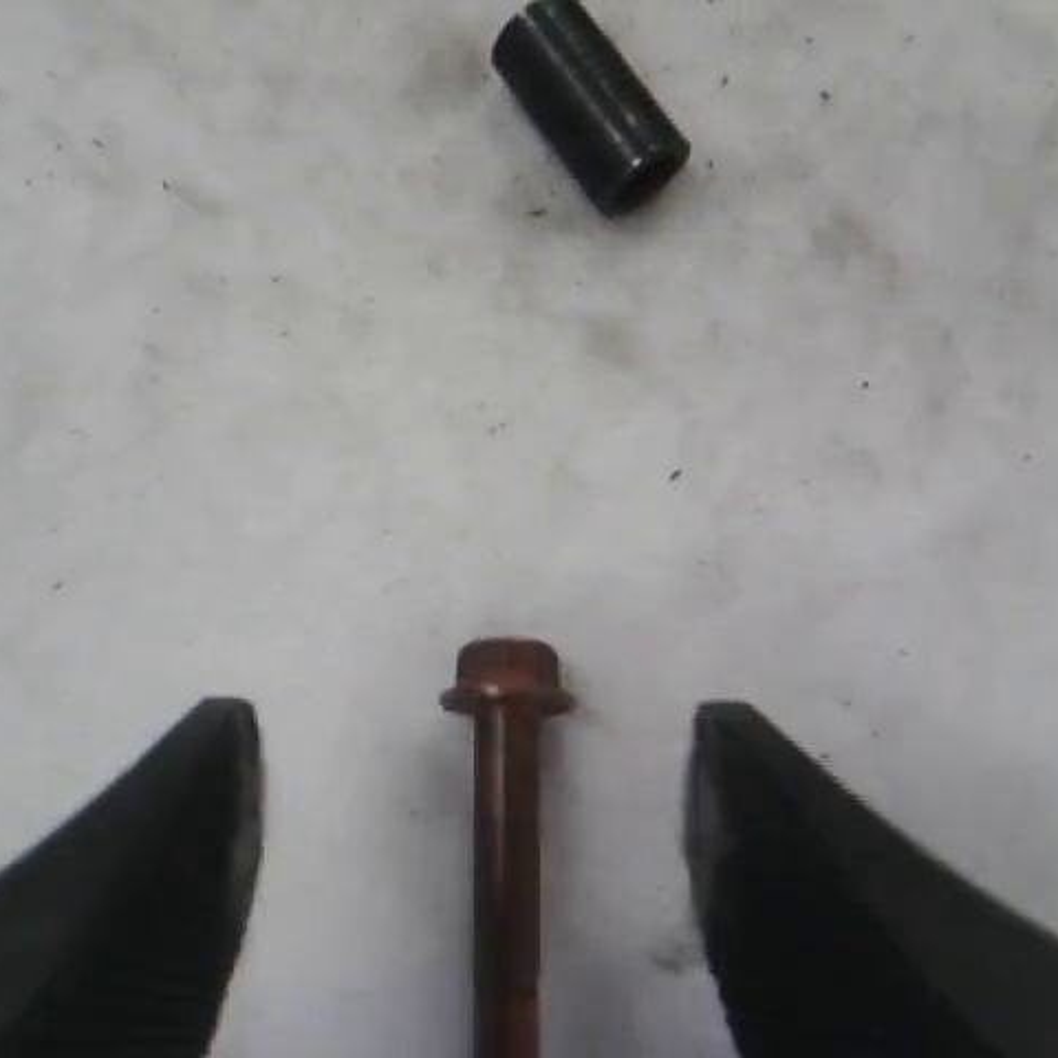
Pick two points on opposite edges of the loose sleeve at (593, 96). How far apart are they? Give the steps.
Actual size ≈ 1.8 cm
Endpoints: (543, 136), (630, 69)
Size in the image = √((630 − 543)² + (136 − 69)²) = 110 px
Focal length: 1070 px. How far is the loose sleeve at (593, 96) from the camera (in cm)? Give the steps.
Distance from the camera = focal length × actual size / size in the image = 1070 × 1.8 / 110 = 17.5 cm
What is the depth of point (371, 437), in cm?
18.2
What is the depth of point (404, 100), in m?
0.194
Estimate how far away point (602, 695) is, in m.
0.173
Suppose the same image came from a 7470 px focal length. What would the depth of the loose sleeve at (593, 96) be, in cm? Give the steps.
Distance from the camera = focal length × actual size / size in the image = 7470 × 1.8 / 110 = 122.2 cm
